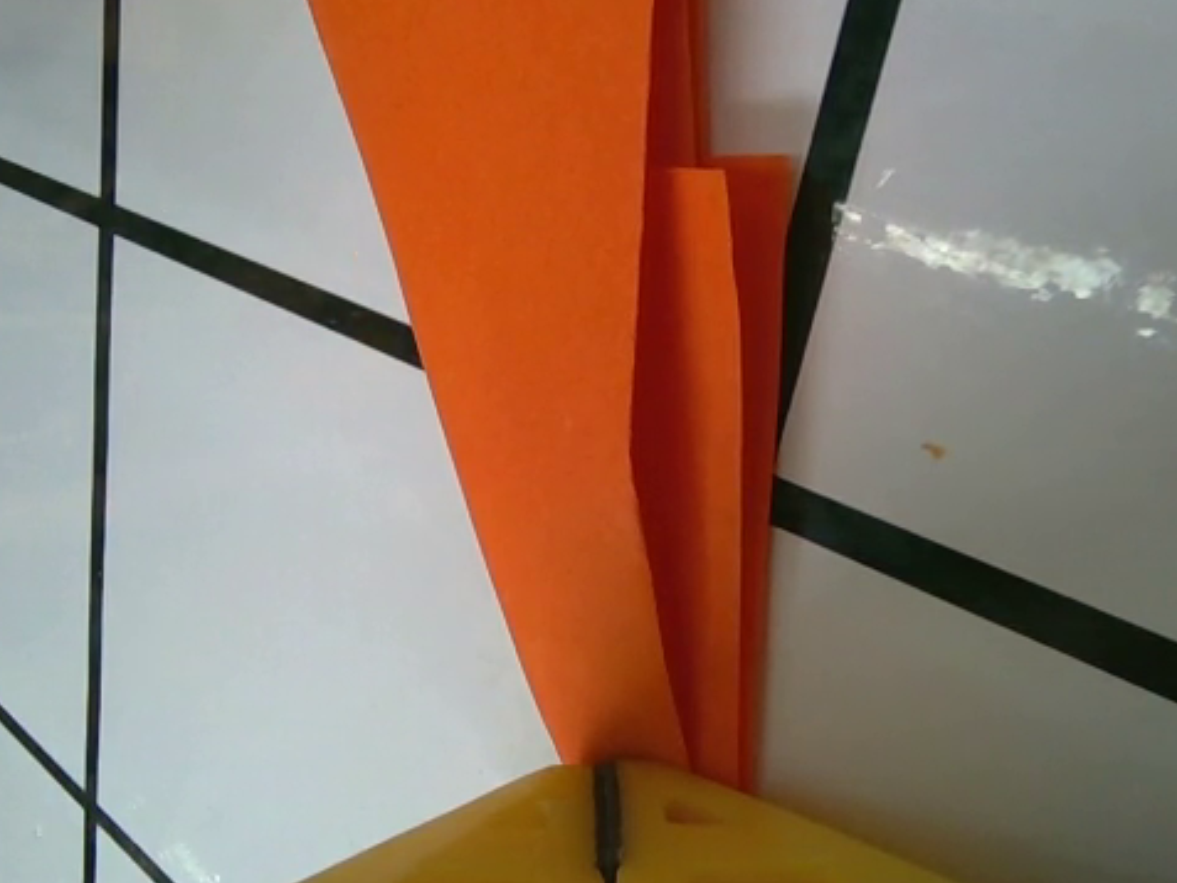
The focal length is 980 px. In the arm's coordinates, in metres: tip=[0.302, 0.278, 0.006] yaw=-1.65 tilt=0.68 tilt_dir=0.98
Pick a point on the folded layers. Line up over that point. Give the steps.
Folded layers: at (546, 228)
Spot straight below the gripper: (626, 810)
Gap right in the picture: about -0.001 m
Gap up in the picture: about 0.055 m
Picture right, in the arm's axes = (cos(yaw), sin(yaw)) = (cos(-1.65), sin(-1.65)) = (-0.079, -0.997)
Picture up, in the arm's axes = (-sin(yaw), cos(yaw)) = (0.997, -0.079)
Move = gap right * picture right + gap up * picture up = -0.001 * (-0.079, -0.997) + 0.055 * (0.997, -0.079) = (0.055, -0.003) m
Goal = tip + move = (0.302, 0.278) + (0.055, -0.003) = (0.357, 0.275) m
Length of the move = sqrt(0.055^2 + (-0.003)^2) = 0.055 m
Lined up before moving (within 0.02 m)? 0.055 >= 0.02, so no
